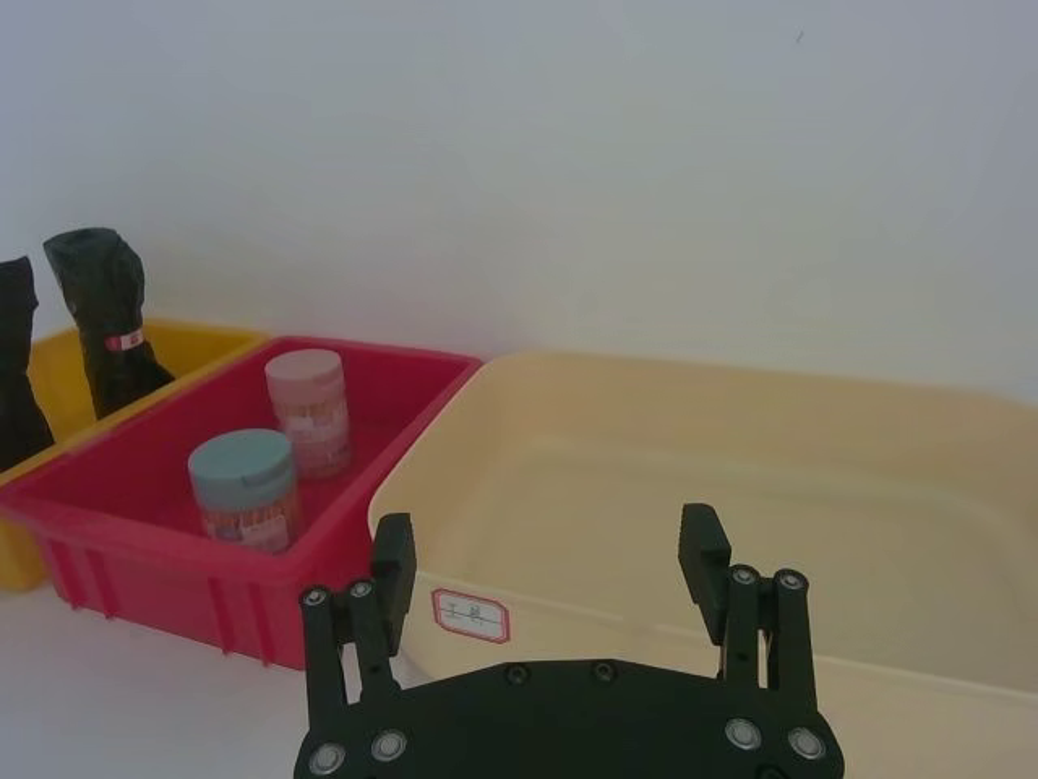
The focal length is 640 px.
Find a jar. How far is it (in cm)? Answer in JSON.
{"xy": [244, 471], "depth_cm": 30.6}
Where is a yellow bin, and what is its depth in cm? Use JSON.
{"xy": [192, 349], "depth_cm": 52.4}
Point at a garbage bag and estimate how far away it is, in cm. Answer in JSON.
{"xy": [99, 271], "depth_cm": 41.4}
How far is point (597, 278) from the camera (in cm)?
44.1
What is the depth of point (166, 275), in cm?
53.2
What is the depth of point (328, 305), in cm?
50.4
